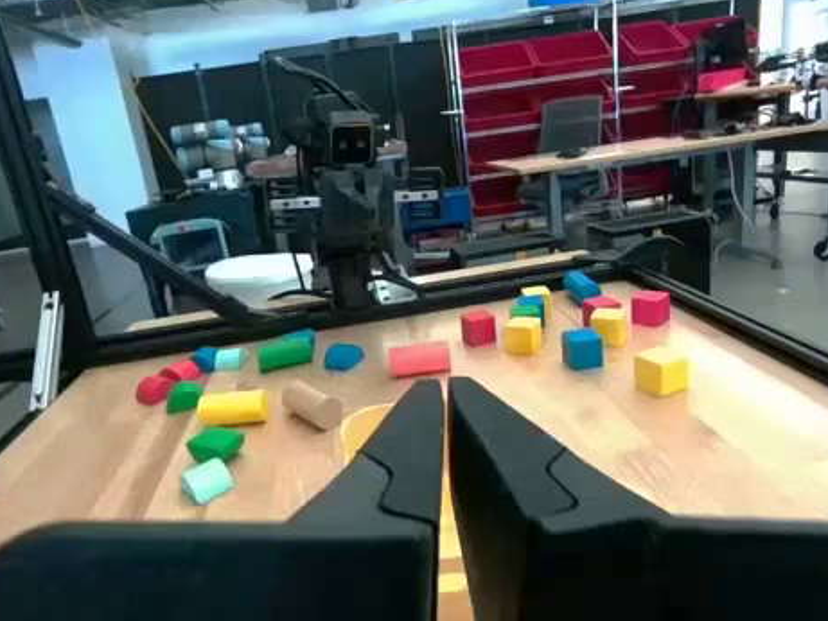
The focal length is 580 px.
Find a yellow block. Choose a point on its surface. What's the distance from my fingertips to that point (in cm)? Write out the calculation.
Where the fingertips would meet: at (443, 398), depth: about 10.9 cm
Yellow block: at (660, 363), depth: about 47.2 cm
Forward = object depth - fingertip depth = 47.2 - 10.9 = 36.3 cm
Right of the fingertips: about 21.2 cm
Down from the fingertips: about 3.3 cm
Distance = sqrt(forward^2 + right^2 + down^2) = sqrt(36.3^2 + 21.2^2 + 3.3^2) = 42.2 cm
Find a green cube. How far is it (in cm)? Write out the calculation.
Location: (216, 442)
Edges: (187, 445), (241, 445)
Apparent size = 241 - 187 = 54 px
True size: about 4.4 cm
Depth = focal length * true size / apparent size = 580 * 4.4 / 54 = 47.3 cm
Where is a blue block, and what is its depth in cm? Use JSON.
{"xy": [581, 340], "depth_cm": 53.9}
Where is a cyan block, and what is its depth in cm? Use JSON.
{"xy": [581, 286], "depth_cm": 70.4}
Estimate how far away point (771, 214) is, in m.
3.904
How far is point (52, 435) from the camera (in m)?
0.574
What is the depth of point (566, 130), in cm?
378.0
